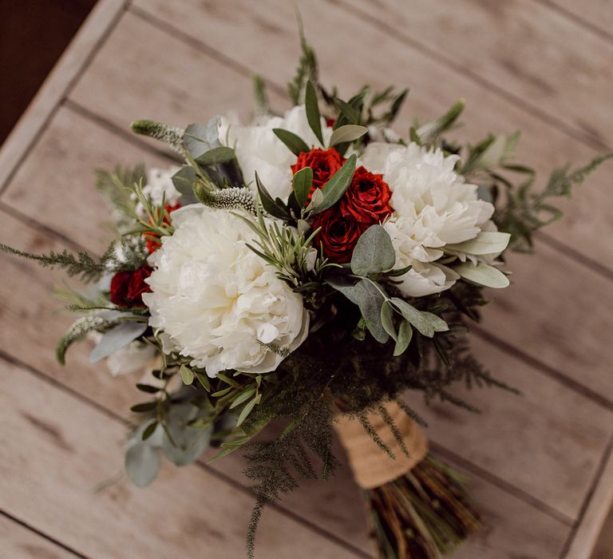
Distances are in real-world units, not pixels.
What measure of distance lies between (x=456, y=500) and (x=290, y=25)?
0.83 m

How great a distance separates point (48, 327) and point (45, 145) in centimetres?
30

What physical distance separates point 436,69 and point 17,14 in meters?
0.99

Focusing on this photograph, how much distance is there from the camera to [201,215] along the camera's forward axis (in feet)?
1.78

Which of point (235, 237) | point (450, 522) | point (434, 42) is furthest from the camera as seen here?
point (434, 42)

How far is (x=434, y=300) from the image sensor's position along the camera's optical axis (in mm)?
589

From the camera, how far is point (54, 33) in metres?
1.33

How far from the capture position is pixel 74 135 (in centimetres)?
94

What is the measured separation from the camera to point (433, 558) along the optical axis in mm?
858

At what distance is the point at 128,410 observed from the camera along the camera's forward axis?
875 millimetres

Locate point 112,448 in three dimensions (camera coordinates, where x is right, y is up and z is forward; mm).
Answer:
(-296, -258, 871)

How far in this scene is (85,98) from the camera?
94 cm

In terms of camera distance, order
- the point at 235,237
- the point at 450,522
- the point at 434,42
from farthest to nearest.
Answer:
the point at 434,42, the point at 450,522, the point at 235,237

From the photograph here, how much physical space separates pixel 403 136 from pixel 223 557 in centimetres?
73

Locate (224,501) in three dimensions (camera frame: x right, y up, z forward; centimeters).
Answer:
(-12, -34, 87)

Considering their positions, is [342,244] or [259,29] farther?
[259,29]

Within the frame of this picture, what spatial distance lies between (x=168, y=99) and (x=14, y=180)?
0.92ft

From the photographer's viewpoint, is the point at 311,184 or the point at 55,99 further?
the point at 55,99

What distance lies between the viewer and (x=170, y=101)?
0.96 meters

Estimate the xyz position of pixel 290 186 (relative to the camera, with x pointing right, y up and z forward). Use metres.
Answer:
(-0.02, 0.09, 0.55)

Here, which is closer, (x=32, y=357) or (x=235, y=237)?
(x=235, y=237)

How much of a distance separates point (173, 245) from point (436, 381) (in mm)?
365

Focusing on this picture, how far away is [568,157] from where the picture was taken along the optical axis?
3.29 feet
